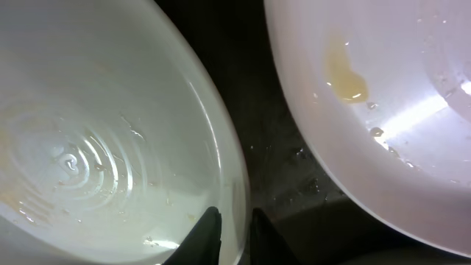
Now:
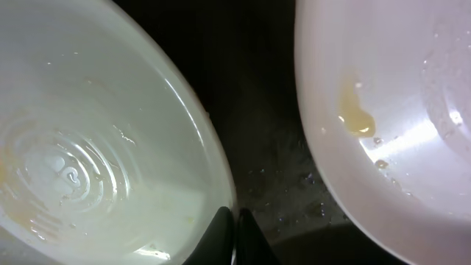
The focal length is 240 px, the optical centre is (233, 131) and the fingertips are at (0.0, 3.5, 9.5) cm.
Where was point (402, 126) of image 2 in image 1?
[398, 87]
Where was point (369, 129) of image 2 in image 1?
[361, 94]
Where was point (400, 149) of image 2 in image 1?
[397, 113]
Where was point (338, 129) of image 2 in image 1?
[328, 96]
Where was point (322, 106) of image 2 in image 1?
[307, 69]
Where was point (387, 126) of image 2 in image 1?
[381, 88]
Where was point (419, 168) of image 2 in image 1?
[419, 134]
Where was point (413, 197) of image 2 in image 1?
[413, 167]
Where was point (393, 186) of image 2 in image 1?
[391, 156]
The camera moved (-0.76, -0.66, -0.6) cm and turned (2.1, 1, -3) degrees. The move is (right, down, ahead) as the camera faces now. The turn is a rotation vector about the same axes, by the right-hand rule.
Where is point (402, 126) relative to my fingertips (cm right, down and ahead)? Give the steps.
Same point in image 1: (398, 87)
Lens distortion: small
Without the rotation = (398, 87) rotated by (-2.1, -1, 3) degrees = (393, 105)
Shift in y = 105 − 126 = -21 px
Pixels from centre = 105 − 131 = -26 px
Depth = (focal length × move down − pixels from centre × move ahead) / shift = (240 × (-0.66) − (-26) × (-0.6)) / (-21) = (-158.4 − 15.6) / (-21) = -174 / (-21) = 8.3 cm
Right of the camera = (x − centre x) × depth / focal length = (402 − 233) × 8.3 / 240 = 5.8 cm
Down from the camera = (y − centre y) × depth / focal length = (126 − 131) × 8.3 / 240 = -0.2 cm
From the fingertips = (right, down, depth) − fingertips = (5.8, -0.2, 8.3) − (0.0, 3.5, 9.5) = (5.8, -3.7, -1.2) cm
Is that point where the fingertips would close? no
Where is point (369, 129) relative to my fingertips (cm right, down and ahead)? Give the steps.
Same point in image 1: (361, 94)
Lens distortion: small
Without the rotation = (361, 94) rotated by (-2.1, -1, 3) degrees = (357, 110)
Shift in y = 110 − 129 = -19 px
Pixels from centre = 110 − 131 = -21 px
Depth = (focal length × move down − pixels from centre × move ahead) / shift = (240 × (-0.66) − (-21) × (-0.6)) / (-19) = (-158.4 − 12.6) / (-19) = -171 / (-19) = 9.0 cm
Right of the camera = (x − centre x) × depth / focal length = (369 − 233) × 9.0 / 240 = 5.1 cm
Down from the camera = (y − centre y) × depth / focal length = (129 − 131) × 9.0 / 240 = -0.1 cm
From the fingertips = (right, down, depth) − fingertips = (5.1, -0.1, 9.0) − (0.0, 3.5, 9.5) = (5.1, -3.6, -0.5) cm
Is that point where the fingertips would close? no
